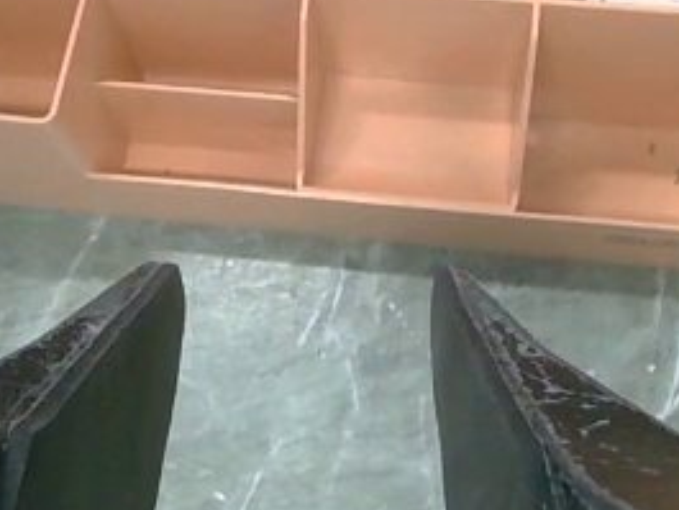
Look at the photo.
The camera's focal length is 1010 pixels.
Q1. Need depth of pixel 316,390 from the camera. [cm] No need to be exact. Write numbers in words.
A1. Thirty-nine centimetres

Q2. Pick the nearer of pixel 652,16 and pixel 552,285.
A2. Pixel 652,16

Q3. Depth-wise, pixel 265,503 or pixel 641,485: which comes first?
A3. Pixel 641,485

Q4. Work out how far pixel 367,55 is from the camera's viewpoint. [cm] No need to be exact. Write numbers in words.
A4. Thirty-eight centimetres

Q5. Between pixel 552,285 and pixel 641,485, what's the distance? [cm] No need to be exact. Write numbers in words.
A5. Thirty-three centimetres

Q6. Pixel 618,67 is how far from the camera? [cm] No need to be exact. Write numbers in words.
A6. Thirty-seven centimetres

